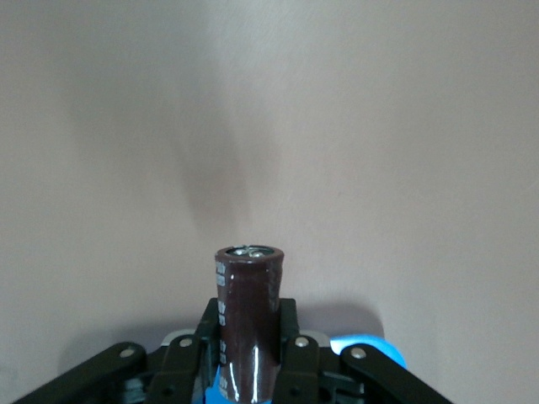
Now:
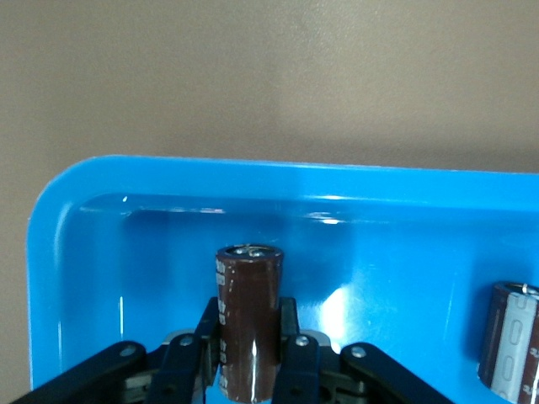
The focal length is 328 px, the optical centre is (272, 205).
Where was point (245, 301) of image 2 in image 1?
moved
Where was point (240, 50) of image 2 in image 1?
[151, 277]
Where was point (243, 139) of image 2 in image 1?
[163, 325]
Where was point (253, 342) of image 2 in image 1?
moved
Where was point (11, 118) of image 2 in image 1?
[21, 335]
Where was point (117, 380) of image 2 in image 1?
on the gripper
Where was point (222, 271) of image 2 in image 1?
moved
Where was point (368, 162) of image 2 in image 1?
hidden
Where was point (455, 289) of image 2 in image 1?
hidden
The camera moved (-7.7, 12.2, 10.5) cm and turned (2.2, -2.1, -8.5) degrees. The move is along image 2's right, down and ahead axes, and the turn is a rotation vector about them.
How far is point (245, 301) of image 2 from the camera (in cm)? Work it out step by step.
Match in image 1: it moved, so can't triangulate
Estimated depth ≈ 12.7 cm
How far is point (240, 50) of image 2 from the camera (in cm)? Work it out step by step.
Match in image 1: (151, 277)
Lens distortion: small
Corrected for the turn = (151, 277) rotated by (-2.2, 2.1, 8.5) degrees = (153, 271)
Parallax in y = 271 - 50 = 221 px
Pixels from centre = 271 - 205 = 66 px
Depth = (focal length * move down - pixels from centre * move ahead) / parallax = (328 * 12.2 - 66 * 10.5) / 221 = (4001.6 - 693) / 221 = 3308.6 / 221 = 15.0 cm
